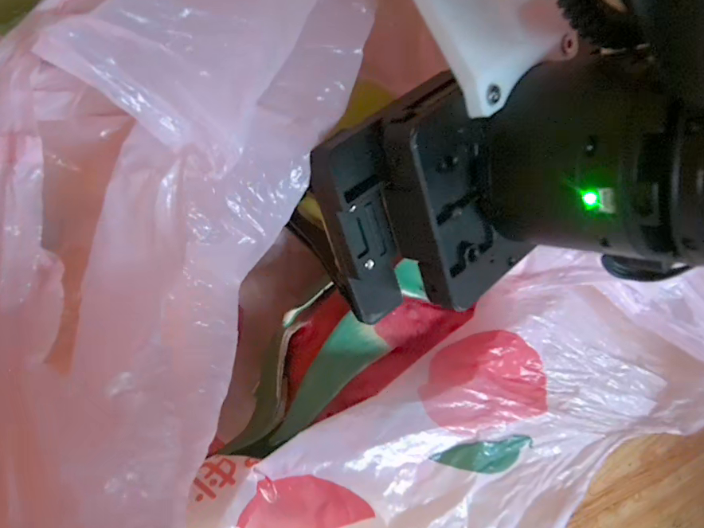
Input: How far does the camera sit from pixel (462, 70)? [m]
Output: 0.169 meters.
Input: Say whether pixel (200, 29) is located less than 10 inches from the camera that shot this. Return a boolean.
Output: True
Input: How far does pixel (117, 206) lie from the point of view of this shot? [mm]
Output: 134 millimeters.
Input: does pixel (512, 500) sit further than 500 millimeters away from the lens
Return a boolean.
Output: False
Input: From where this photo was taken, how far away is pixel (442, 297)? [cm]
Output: 18.9 centimeters.
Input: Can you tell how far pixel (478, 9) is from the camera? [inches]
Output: 6.5 inches.
